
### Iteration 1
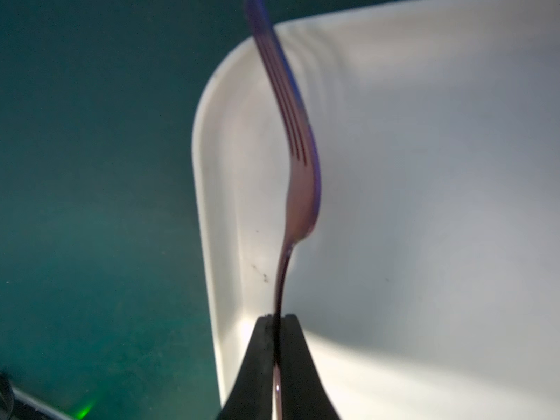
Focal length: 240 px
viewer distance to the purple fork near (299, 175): 3.2 in
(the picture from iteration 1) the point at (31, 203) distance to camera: 5.2 in

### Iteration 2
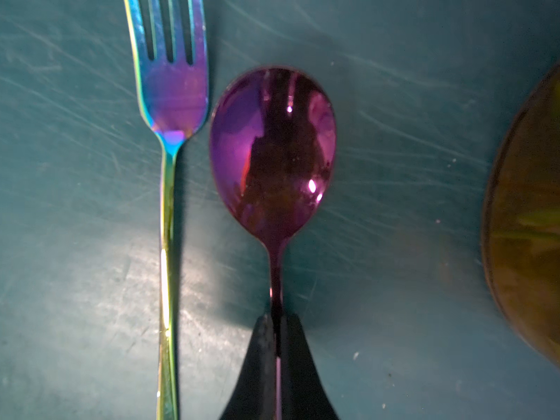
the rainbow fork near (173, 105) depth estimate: 3.0 in
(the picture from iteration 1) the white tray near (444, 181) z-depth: 2.9 in
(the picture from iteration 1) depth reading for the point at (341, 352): 4.0 in
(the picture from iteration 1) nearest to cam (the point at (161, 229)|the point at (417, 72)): the point at (417, 72)
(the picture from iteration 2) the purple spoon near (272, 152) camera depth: 3.1 in
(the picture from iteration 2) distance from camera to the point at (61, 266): 3.4 in
